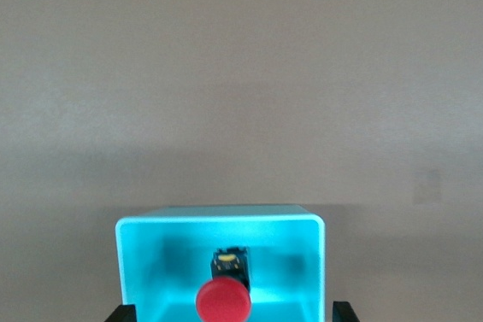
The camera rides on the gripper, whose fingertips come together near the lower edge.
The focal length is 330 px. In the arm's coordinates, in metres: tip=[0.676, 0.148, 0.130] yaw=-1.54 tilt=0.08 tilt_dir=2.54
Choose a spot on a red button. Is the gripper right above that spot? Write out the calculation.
Red button: pixel (223, 301)
Spot straight below the gripper: (252, 232)
Gap right in the image ≈ -0.016 m
Gap up in the image ≈ -0.025 m
Image right, in the arm's axes = (cos(yaw), sin(yaw)) = (cos(-1.54), sin(-1.54)) = (0.031, -1.000)
Image up, in the arm's axes = (-sin(yaw), cos(yaw)) = (1.000, 0.031)
Move = gap right × image right + gap up × image up = -0.016 × (0.031, -1.000) + (-0.025) × (1.000, 0.031) = (-0.025, 0.015) m
New position = tip + move = (0.676, 0.148) + (-0.025, 0.015) = (0.651, 0.163) m
Distance to move = √((-0.025)² + 0.015²) = 0.029 m
Lined up (within 0.02 m)? 0.029 ≥ 0.02, so no
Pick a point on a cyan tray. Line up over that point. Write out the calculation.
Cyan tray: pixel (310, 284)
Spot straight below the gripper: (252, 232)
Gap right in the image ≈ 0.048 m
Gap up in the image ≈ -0.032 m
Image right, in the arm's axes = (cos(yaw), sin(yaw)) = (cos(-1.54), sin(-1.54)) = (0.031, -1.000)
Image up, in the arm's axes = (-sin(yaw), cos(yaw)) = (1.000, 0.031)
Move = gap right × image right + gap up × image up = 0.048 × (0.031, -1.000) + (-0.032) × (1.000, 0.031) = (-0.031, -0.049) m
New position = tip + move = (0.676, 0.148) + (-0.031, -0.049) = (0.645, 0.099) m
Distance to move = √((-0.031)² + (-0.049)²) = 0.058 m
Already lined up (within 0.02 m)? 0.058 ≥ 0.02, so no
